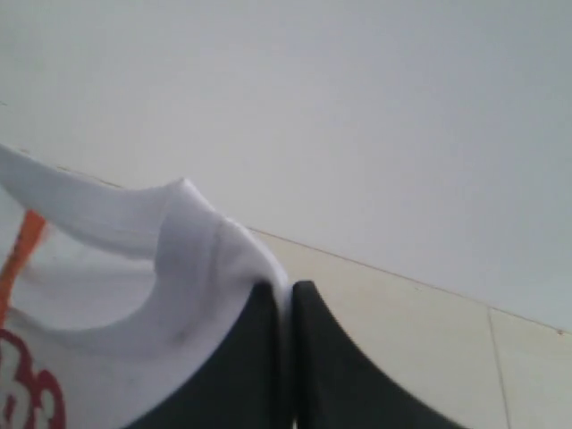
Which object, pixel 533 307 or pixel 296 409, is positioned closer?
pixel 296 409

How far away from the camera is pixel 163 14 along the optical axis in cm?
30.8

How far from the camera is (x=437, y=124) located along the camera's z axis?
1.248ft

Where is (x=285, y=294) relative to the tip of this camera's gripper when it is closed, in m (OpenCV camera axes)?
(0.001, -0.008, -0.014)

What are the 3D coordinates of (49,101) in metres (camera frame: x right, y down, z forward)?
(-0.206, -0.082, 0.390)

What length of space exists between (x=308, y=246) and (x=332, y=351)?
17.35 inches

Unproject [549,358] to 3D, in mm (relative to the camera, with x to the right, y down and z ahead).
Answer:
(337, 208, 566)

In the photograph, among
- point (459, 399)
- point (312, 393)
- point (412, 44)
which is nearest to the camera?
point (312, 393)

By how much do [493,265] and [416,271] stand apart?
3.44 inches

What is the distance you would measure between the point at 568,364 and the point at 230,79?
56.2 centimetres

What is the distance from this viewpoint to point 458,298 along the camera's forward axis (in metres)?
0.566

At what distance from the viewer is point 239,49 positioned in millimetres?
324

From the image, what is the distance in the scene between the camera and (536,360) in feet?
1.823

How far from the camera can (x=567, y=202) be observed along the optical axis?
431 mm

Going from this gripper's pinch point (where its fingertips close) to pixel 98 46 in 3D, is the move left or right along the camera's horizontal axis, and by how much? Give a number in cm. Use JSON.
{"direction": "left", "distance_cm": 14.0}

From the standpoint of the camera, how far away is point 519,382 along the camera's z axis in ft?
1.719

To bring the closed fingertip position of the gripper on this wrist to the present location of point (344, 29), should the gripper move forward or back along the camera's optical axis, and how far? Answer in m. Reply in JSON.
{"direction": "forward", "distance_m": 0.188}

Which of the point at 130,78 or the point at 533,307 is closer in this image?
the point at 130,78

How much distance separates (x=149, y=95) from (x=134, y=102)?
0.018m

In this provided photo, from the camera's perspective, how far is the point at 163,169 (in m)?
0.443

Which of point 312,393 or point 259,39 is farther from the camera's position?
point 259,39

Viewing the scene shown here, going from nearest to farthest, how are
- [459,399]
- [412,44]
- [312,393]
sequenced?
[312,393] → [412,44] → [459,399]

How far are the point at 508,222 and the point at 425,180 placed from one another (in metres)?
0.112

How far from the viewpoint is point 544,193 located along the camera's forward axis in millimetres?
425

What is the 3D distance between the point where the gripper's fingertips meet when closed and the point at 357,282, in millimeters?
411

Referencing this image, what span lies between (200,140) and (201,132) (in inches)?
0.42

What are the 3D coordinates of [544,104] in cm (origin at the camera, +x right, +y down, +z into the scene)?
(20.3, -7.1, 34.8)
